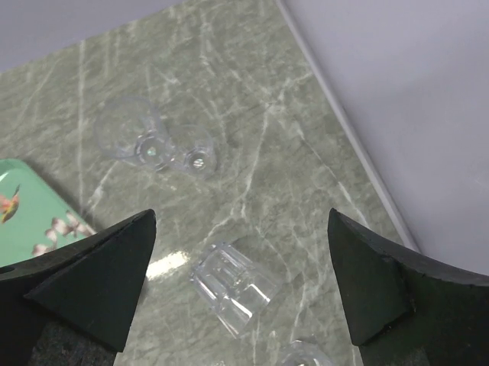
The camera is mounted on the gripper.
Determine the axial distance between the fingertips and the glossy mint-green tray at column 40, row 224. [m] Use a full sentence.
For the fingertips to be even with the glossy mint-green tray at column 40, row 224, the arm must advance 0.143 metres.

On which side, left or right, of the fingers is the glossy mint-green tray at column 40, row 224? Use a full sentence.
To reach the glossy mint-green tray at column 40, row 224, the hand has to go left.

